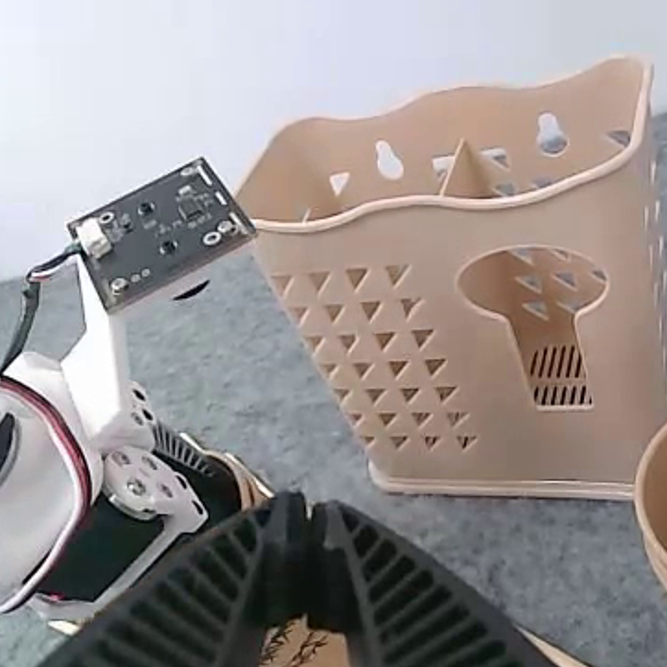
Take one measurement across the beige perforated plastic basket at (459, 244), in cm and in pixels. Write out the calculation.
Physical span ≈ 16.9 cm
Edge pixels: (440, 92), (485, 493)
Span in pixels = √((485 - 440)² + (493 - 92)²) = 404 px
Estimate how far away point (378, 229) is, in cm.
27.5
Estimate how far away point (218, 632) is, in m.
0.098
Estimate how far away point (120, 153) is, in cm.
61.4
